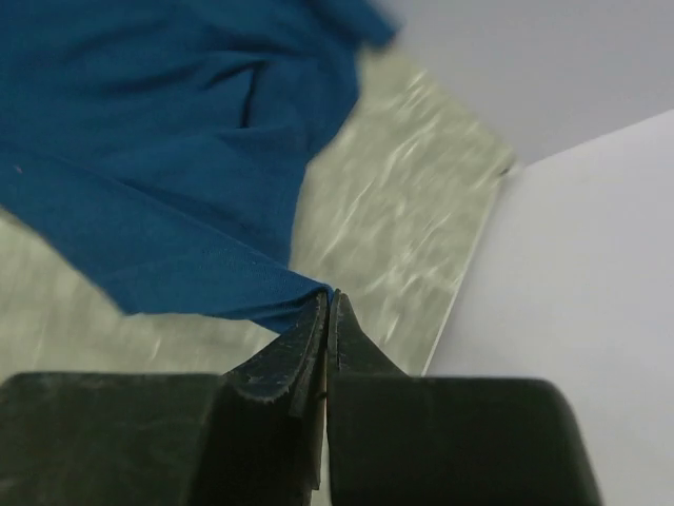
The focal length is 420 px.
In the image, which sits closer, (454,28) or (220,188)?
(220,188)

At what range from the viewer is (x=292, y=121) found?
1.331ft

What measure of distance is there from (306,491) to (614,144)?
50.7 cm

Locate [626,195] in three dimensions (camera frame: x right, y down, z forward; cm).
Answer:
(27.4, -5.4, 40.0)

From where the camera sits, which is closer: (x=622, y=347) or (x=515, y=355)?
(x=622, y=347)

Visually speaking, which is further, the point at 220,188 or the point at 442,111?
the point at 442,111

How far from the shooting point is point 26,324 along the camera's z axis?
31.6 centimetres

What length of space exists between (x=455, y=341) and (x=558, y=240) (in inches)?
6.32

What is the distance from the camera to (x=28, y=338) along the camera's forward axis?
316mm

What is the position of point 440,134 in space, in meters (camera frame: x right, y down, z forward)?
(0.119, -0.146, 0.517)

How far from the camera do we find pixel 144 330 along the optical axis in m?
0.35

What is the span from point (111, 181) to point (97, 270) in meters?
0.07

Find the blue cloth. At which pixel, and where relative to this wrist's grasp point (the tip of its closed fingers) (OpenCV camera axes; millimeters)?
(158, 180), offset (-148, -76, 188)

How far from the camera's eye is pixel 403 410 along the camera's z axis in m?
0.03

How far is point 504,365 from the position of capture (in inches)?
16.19

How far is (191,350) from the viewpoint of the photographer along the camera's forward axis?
36.4 cm

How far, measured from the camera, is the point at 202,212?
1.126ft

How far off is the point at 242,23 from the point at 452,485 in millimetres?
447
